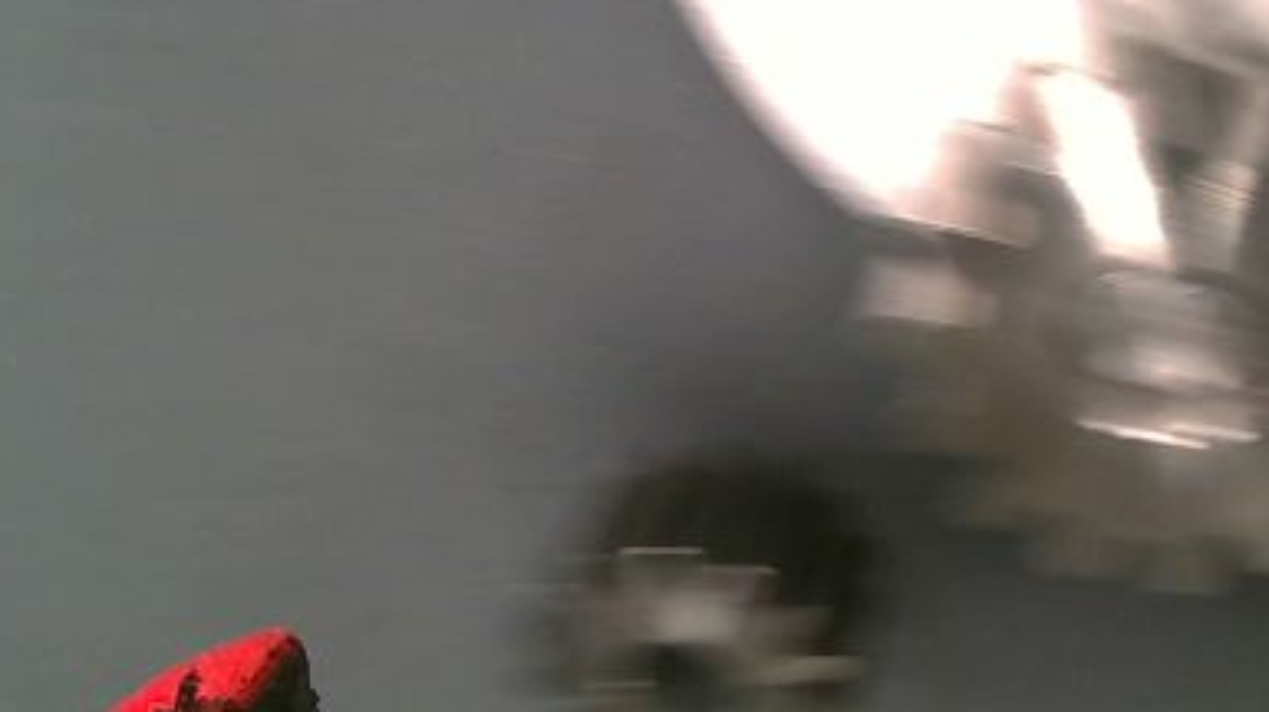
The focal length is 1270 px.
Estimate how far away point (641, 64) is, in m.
0.139
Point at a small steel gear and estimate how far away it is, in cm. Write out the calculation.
Pixel: (716, 611)
Opposite edges: (561, 632), (861, 632)
Apparent size = 861 − 561 = 300 px
True size ≈ 4.1 cm
Distance from the camera = focal length × true size ÷ apparent size = 1270 × 4.1 ÷ 300 = 17.4 cm
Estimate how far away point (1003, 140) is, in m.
0.126
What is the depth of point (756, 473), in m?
0.158
